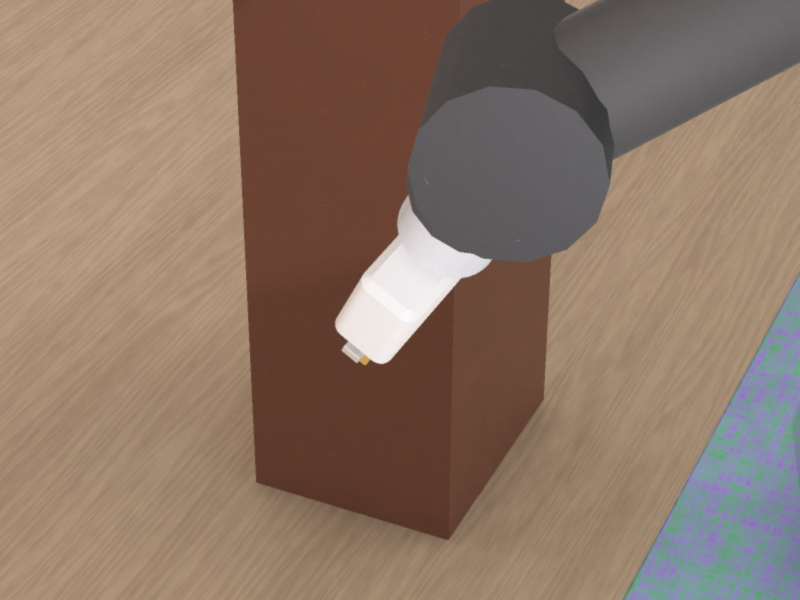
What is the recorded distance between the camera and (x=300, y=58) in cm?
203.5

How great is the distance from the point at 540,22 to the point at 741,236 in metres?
1.993

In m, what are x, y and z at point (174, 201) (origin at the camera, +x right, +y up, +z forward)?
(-0.341, 0.149, 2.957)

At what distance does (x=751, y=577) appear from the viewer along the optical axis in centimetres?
116.6

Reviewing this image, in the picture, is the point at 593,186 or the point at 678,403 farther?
the point at 678,403

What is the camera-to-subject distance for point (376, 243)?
6.946 feet

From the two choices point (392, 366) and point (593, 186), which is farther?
point (392, 366)

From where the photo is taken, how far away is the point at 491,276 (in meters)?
2.212

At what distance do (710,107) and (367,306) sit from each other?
0.210 metres

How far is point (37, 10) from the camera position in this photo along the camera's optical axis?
3519 millimetres

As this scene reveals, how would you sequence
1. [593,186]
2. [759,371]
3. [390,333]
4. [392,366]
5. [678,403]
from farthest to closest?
[678,403] → [392,366] → [759,371] → [390,333] → [593,186]

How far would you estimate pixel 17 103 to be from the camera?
3220 mm

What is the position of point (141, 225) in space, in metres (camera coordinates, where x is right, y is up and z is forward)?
(-0.383, 0.110, 2.898)

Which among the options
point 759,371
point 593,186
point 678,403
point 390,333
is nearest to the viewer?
point 593,186

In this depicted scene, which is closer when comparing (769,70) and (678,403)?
(769,70)

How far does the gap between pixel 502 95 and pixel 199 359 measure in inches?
69.67

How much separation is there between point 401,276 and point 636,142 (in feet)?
0.509

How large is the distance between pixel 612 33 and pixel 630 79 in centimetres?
2.4

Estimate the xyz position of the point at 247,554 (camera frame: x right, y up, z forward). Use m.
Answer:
(-0.178, -0.297, 2.282)

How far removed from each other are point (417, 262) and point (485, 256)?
0.103 meters

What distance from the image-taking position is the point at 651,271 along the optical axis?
279.6 centimetres

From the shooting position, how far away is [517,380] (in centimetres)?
240.3

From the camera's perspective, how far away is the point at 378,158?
81.01 inches
